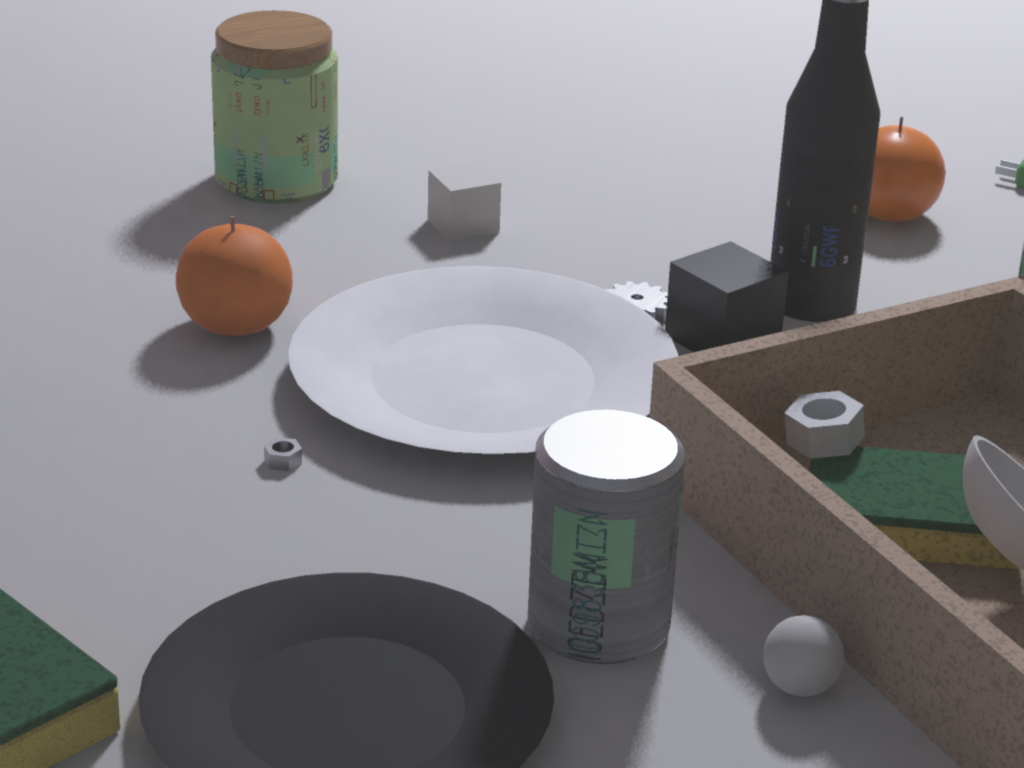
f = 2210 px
need distance the can @ x=604, y=535 to the ball @ x=803, y=656
(in centimetres)
=> 11.3 centimeters
What's the camera's distance to the can @ x=604, y=535 (centimetres)?
=> 107.6 centimeters
What is the depth value of the ball @ x=803, y=656 (centimetres)?
=> 107.7 centimeters
How far is the nut @ x=824, y=424 from me, looking through this camera (centimetres)?
=> 123.4 centimeters
Find the depth of the spot at pixel x=195, y=747. (in centimetres)
=> 103.2 centimeters
Report the depth value at the spot at pixel x=750, y=14. (in centimetres)
=> 196.6 centimeters
What distance is there between the spot at pixel x=540, y=222 and the nut @ x=824, y=424 (centimetres)?
=> 39.7 centimeters
Which is the closer of the two, the spot at pixel x=681, y=231 or the spot at pixel x=364, y=17?
=> the spot at pixel x=681, y=231
